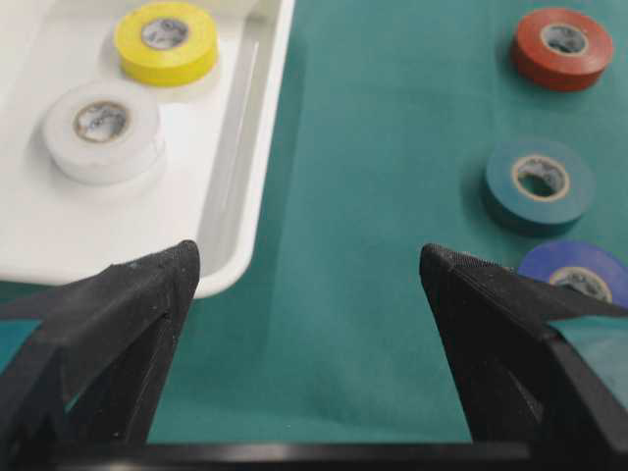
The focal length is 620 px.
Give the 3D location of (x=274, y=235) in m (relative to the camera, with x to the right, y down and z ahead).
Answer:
(-0.020, 0.002, 0.399)

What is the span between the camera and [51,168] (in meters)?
0.421

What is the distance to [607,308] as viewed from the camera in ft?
0.358

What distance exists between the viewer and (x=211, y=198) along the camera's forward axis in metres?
0.412

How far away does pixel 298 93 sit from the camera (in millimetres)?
463

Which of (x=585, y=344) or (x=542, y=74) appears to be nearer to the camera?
(x=585, y=344)

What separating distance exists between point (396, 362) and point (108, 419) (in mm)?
252

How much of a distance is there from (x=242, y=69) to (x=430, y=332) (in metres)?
0.245

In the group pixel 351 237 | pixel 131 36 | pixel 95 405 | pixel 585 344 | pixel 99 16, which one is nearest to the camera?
pixel 585 344

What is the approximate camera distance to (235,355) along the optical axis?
1.168 feet

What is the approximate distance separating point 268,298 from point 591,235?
0.701 ft

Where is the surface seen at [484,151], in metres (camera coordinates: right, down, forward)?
(0.126, -0.056, 0.440)

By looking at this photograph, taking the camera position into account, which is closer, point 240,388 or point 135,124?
point 240,388

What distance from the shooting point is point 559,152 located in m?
0.419

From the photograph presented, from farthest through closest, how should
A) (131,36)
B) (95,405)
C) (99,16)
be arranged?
(99,16) > (131,36) > (95,405)

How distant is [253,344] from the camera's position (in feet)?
1.180

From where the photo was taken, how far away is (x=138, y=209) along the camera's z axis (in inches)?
15.98

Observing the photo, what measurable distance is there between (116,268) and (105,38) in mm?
406

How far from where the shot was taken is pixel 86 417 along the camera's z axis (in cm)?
12.4

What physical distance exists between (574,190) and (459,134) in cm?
8.9

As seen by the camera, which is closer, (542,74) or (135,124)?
(135,124)

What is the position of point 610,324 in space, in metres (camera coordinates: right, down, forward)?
(0.049, 0.015, 0.100)

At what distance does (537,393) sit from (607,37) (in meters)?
0.458
